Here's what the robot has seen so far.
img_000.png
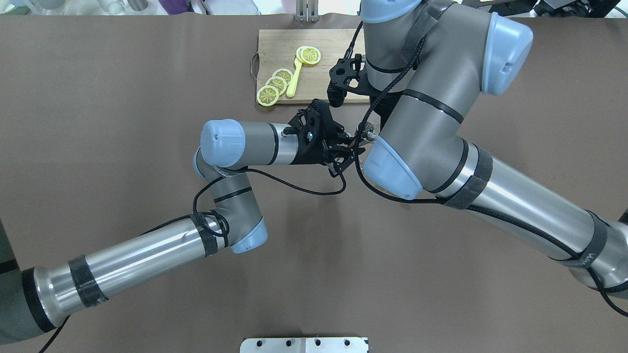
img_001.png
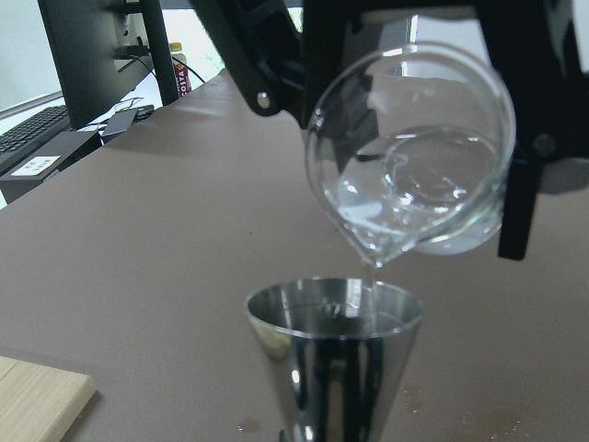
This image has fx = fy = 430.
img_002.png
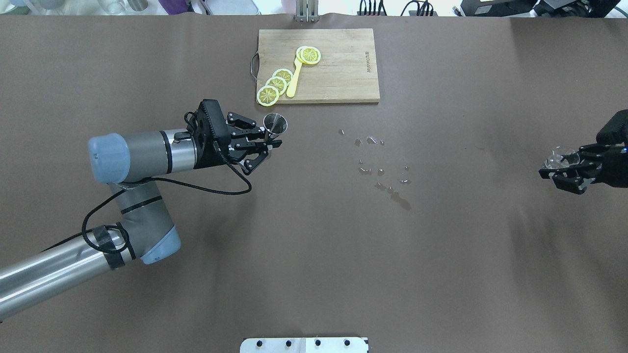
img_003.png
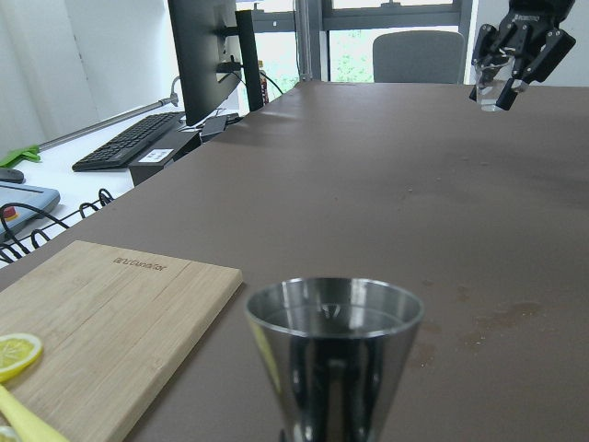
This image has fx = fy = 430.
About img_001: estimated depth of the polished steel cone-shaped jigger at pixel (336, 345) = 0.093 meters
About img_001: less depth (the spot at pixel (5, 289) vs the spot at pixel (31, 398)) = The spot at pixel (31, 398)
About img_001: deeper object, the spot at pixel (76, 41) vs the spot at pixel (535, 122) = The spot at pixel (76, 41)
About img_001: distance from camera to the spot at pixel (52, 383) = 0.308 meters
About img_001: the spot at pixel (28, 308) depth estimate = 0.401 meters
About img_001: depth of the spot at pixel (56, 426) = 0.284 meters
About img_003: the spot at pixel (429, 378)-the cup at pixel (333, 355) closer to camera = The cup at pixel (333, 355)
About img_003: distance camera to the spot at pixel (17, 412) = 0.316 meters
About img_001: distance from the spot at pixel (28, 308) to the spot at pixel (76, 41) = 0.508 meters
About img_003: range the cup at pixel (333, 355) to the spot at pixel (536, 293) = 0.413 meters
